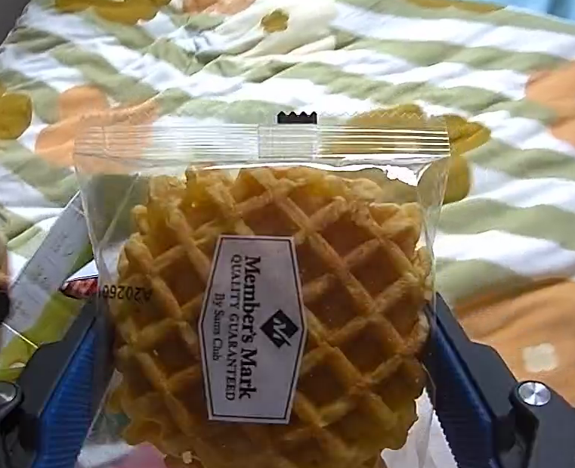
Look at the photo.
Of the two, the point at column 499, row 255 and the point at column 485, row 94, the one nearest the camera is the point at column 499, row 255.
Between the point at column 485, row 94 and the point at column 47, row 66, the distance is 35.5 inches.
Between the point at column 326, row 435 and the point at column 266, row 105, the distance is 31.3 inches.
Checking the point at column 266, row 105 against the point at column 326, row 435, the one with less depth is the point at column 326, row 435.
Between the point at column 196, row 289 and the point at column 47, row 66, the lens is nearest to the point at column 196, row 289.
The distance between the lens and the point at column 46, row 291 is 13.7 inches.
